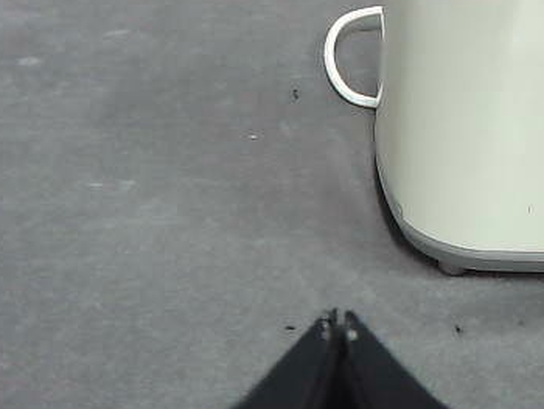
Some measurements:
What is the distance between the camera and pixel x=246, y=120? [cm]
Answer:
48.4
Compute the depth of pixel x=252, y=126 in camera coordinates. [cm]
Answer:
47.7
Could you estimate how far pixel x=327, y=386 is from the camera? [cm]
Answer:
10.8
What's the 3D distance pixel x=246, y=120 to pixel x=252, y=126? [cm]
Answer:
1.0
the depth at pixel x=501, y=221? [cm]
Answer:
30.7
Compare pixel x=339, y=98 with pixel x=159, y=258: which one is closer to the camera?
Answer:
pixel x=159, y=258
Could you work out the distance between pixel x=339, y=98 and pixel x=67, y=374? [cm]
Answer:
28.6
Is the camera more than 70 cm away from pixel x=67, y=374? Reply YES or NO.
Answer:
NO
